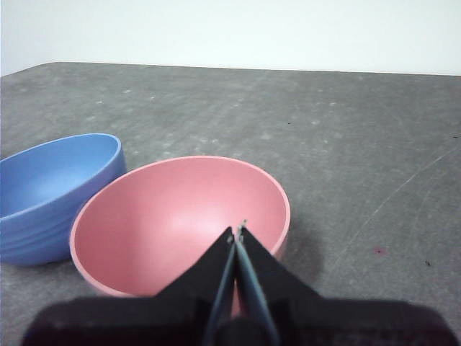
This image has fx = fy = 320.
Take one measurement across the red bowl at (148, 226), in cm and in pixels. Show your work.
True size: about 14.6 cm
Edge pixels: (71, 254), (282, 189)
Apparent size = sqrt((282 - 71)^2 + (254 - 189)^2) = 221 px
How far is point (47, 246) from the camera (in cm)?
24.5
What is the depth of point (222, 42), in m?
0.770
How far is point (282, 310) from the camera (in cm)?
6.4
